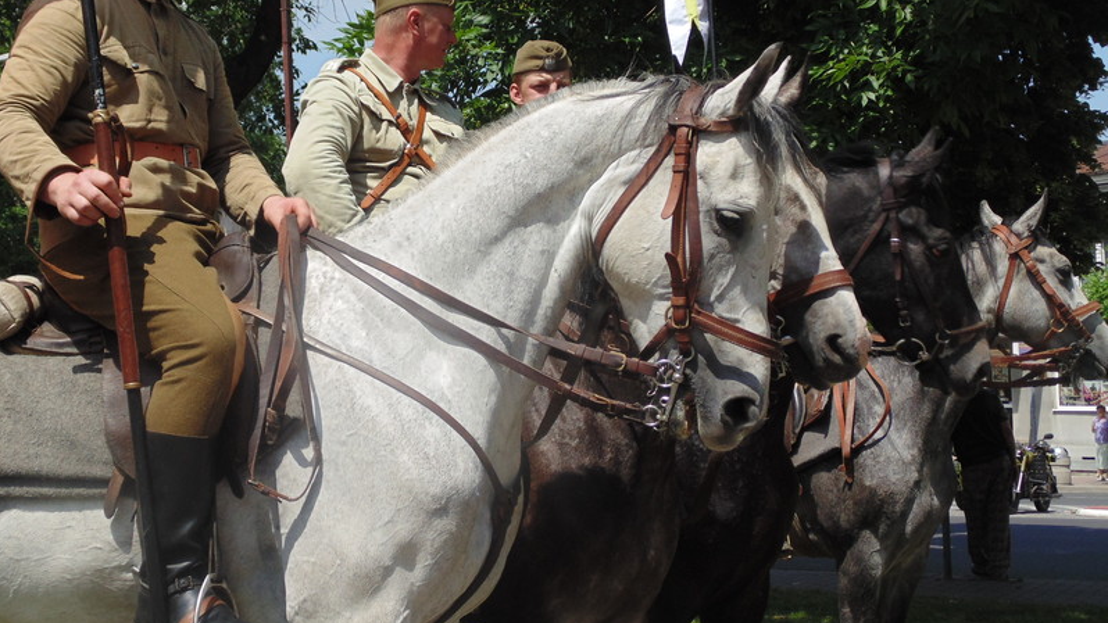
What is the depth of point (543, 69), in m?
6.262
